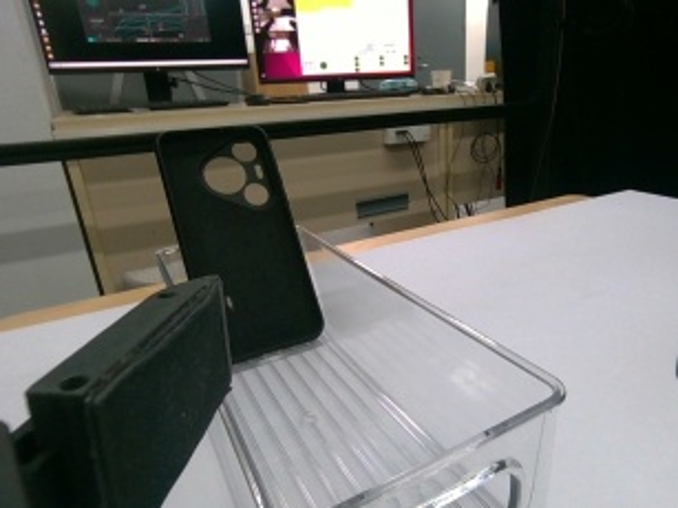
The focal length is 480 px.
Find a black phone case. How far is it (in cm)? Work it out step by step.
Location: (221, 180)
Edges: (206, 130), (271, 350)
Size in pixels = √((271 − 206)² + (350 − 130)²) = 229 px
Physical size ≈ 16.4 cm
Distance from the camera = focal length × physical size / size in pixels = 480 × 16.4 / 229 = 34.4 cm
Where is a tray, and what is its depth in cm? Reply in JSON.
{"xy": [387, 418], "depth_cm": 25.9}
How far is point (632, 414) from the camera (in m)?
0.256
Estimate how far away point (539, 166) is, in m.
1.572
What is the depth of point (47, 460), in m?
0.055
